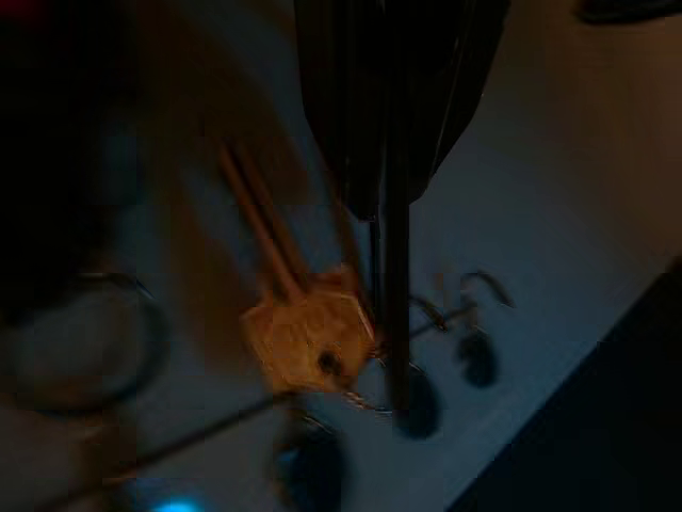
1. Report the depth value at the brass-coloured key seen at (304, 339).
11.6 cm from the camera.
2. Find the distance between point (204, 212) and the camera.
The camera is 10.5 cm from point (204, 212).
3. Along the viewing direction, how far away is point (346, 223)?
Roughly 13.6 cm from the viewpoint.
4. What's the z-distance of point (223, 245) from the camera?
The depth is 10.7 cm.
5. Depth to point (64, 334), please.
8.2 cm.
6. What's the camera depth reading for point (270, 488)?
Around 10.5 cm.
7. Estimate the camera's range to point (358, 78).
The camera is 7.0 cm from point (358, 78).
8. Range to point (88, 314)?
Its depth is about 8.6 cm.
